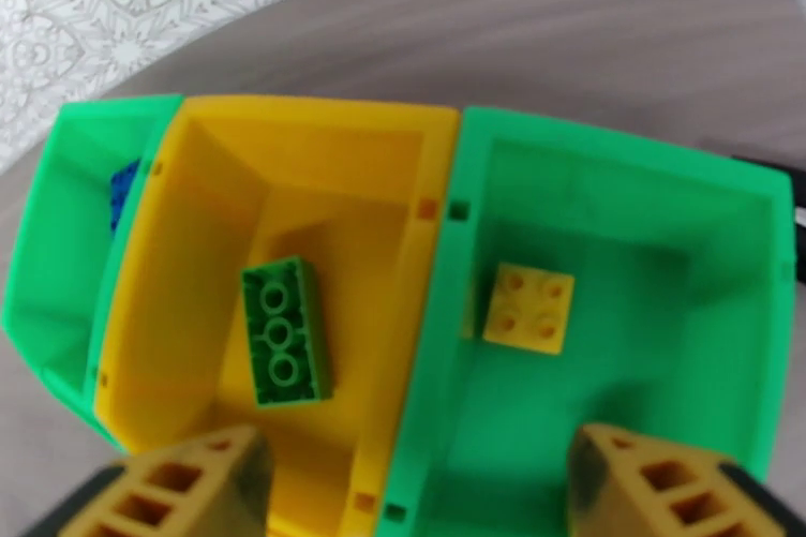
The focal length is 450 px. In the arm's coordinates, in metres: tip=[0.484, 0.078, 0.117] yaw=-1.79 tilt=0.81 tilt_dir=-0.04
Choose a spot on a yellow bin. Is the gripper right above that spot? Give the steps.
Yellow bin: at (311, 223)
Spot straight below the gripper: (452, 436)
Gap right in the picture ≈ -0.078 m
Gap up in the picture ≈ 0.091 m
Picture right, in the arm's axes = (cos(yaw), sin(yaw)) = (cos(-1.79), sin(-1.79)) = (-0.217, -0.976)
Picture up, in the arm's axes = (-sin(yaw), cos(yaw)) = (0.976, -0.217)
Move = gap right × picture right + gap up × picture up = -0.078 × (-0.217, -0.976) + 0.091 × (0.976, -0.217) = (0.106, 0.056) m
Goal = tip + move = (0.484, 0.078) + (0.106, 0.056) = (0.590, 0.134) m
Length of the move = √(0.106² + 0.056²) = 0.120 m
Lined up (within 0.02 m)? 0.120 ≥ 0.02, so no
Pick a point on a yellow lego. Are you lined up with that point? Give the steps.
Yellow lego: at (526, 307)
Spot straight below the gripper: (452, 436)
Gap right in the picture ≈ 0.023 m
Gap up in the picture ≈ 0.043 m
Picture right, in the arm's axes = (cos(yaw), sin(yaw)) = (cos(-1.79), sin(-1.79)) = (-0.217, -0.976)
Picture up, in the arm's axes = (-sin(yaw), cos(yaw)) = (0.976, -0.217)
Move = gap right × picture right + gap up × picture up = 0.023 × (-0.217, -0.976) + 0.043 × (0.976, -0.217) = (0.037, -0.032) m
Goal = tip + move = (0.484, 0.078) + (0.037, -0.032) = (0.521, 0.046) m
Length of the move = √(0.037² + (-0.032)²) = 0.049 m
Lined up (within 0.02 m)? 0.049 ≥ 0.02, so no
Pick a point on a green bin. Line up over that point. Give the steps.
Green bin: at (631, 309)
Spot straight below the gripper: (452, 436)
Gap right in the picture ≈ 0.073 m
Gap up in the picture ≈ 0.042 m
Picture right, in the arm's axes = (cos(yaw), sin(yaw)) = (cos(-1.79), sin(-1.79)) = (-0.217, -0.976)
Picture up, in the arm's axes = (-sin(yaw), cos(yaw)) = (0.976, -0.217)
Move = gap right × picture right + gap up × picture up = 0.073 × (-0.217, -0.976) + 0.042 × (0.976, -0.217) = (0.025, -0.080) m
Goal = tip + move = (0.484, 0.078) + (0.025, -0.080) = (0.509, -0.002) m
Length of the move = √(0.025² + (-0.080)²) = 0.084 m
Already lined up (within 0.02 m)? 0.084 ≥ 0.02, so no
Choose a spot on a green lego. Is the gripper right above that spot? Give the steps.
Green lego: at (282, 329)
Spot straight below the gripper: (452, 436)
Gap right in the picture ≈ -0.082 m
Gap up in the picture ≈ 0.036 m
Picture right, in the arm's axes = (cos(yaw), sin(yaw)) = (cos(-1.79), sin(-1.79)) = (-0.217, -0.976)
Picture up, in the arm's axes = (-sin(yaw), cos(yaw)) = (0.976, -0.217)
Move = gap right × picture right + gap up × picture up = -0.082 × (-0.217, -0.976) + 0.036 × (0.976, -0.217) = (0.053, 0.072) m
Goal = tip + move = (0.484, 0.078) + (0.053, 0.072) = (0.537, 0.150) m
Length of the move = √(0.053² + 0.072²) = 0.089 m
Lined up (within 0.02 m)? 0.089 ≥ 0.02, so no
